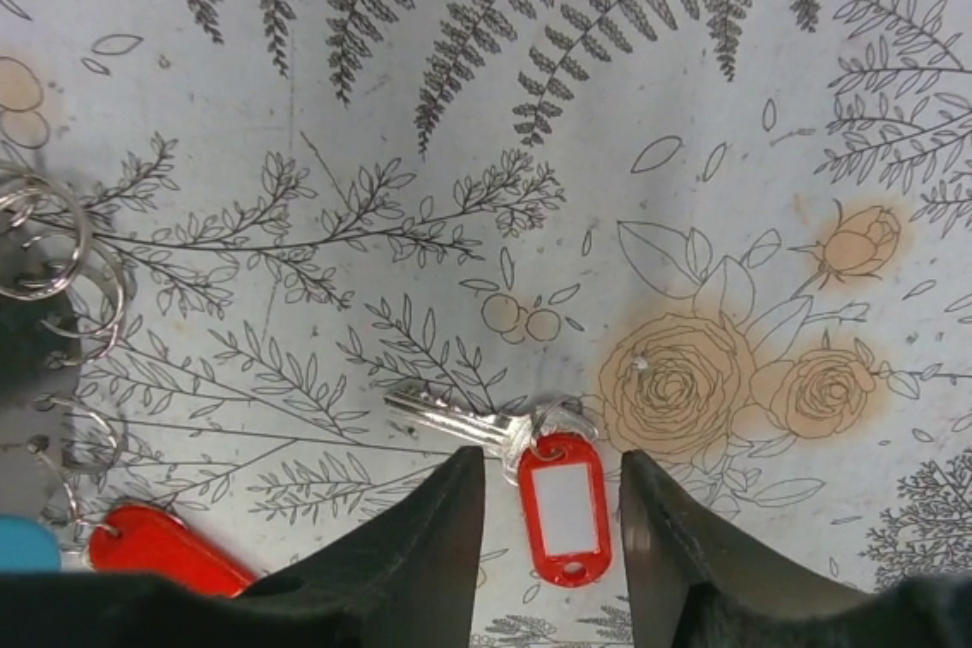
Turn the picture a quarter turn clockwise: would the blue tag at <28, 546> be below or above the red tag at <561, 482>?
above
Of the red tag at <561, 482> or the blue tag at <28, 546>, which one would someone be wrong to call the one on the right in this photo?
the blue tag
